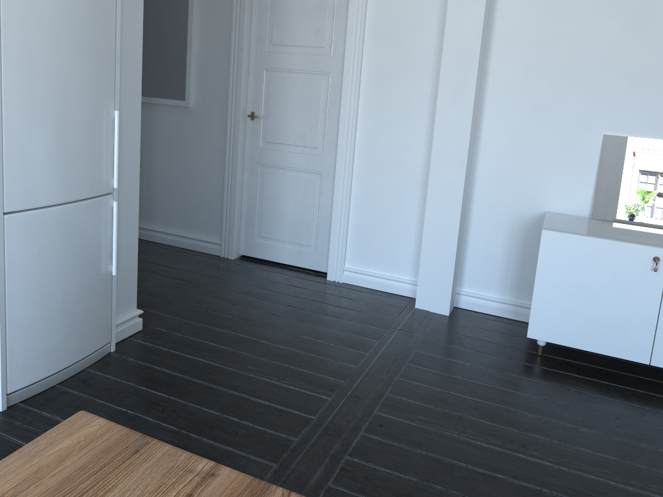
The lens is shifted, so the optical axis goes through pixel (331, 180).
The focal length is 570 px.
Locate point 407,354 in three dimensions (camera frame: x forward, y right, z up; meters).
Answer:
(3.07, 0.41, -0.94)

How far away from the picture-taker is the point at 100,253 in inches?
105

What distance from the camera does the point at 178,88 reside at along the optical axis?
447cm

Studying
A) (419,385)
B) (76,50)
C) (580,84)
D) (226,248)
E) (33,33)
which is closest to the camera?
(33,33)

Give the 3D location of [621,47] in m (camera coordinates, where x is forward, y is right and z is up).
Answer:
(3.28, 1.67, 0.77)

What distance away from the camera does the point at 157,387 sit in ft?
8.43

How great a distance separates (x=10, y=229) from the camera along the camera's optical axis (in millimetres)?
2221

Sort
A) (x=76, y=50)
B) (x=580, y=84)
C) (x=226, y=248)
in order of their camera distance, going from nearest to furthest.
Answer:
(x=76, y=50)
(x=580, y=84)
(x=226, y=248)

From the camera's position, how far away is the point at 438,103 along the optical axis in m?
3.52

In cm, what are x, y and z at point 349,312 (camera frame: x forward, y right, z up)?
(360, 12, -83)

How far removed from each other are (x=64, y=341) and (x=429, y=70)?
2.61 meters

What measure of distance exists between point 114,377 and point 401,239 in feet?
6.69

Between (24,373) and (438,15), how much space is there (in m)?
2.99

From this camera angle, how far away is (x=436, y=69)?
3.70 m

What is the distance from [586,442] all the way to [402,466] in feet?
2.76

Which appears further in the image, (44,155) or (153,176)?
(153,176)

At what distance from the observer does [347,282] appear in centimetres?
411

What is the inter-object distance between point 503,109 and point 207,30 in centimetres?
226

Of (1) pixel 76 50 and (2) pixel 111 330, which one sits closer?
(1) pixel 76 50

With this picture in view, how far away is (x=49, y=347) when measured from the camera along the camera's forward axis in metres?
2.46

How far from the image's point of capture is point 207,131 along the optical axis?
4.44 m

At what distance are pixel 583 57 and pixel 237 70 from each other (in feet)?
7.70
